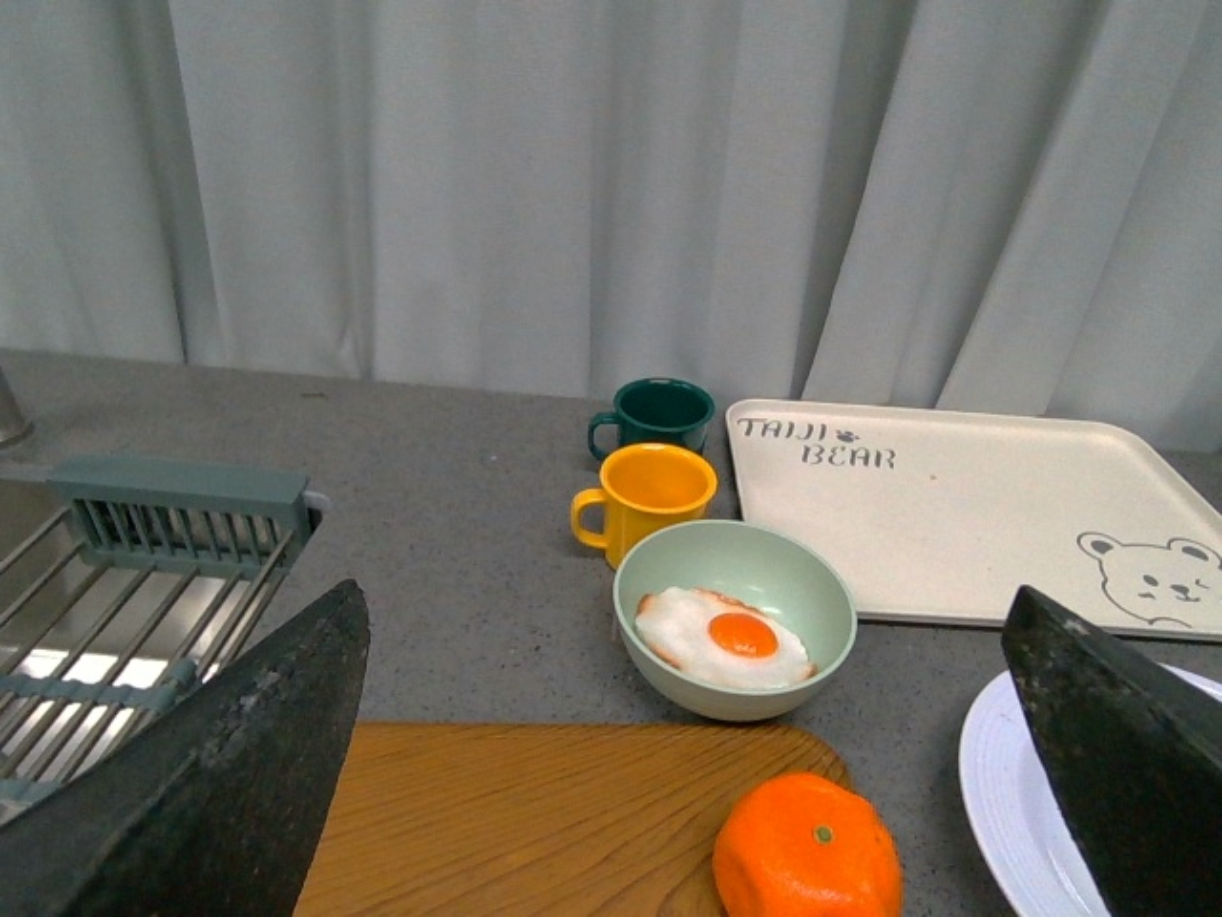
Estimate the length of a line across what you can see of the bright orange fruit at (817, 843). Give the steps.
Physical size ≈ 7.0 cm
Endpoints: (715, 843), (892, 843)
Size in the image = 892 - 715 = 177 px
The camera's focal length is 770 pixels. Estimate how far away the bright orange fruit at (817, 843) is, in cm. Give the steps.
Distance = focal length · physical size / size in the image = 770 · 7.0 / 177 = 30.5 cm
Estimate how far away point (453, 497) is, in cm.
58.5
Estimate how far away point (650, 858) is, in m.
0.341
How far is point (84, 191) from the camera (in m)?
0.650
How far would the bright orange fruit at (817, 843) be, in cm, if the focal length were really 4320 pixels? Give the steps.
Distance = focal length · physical size / size in the image = 4320 · 7.0 / 177 = 170.8 cm
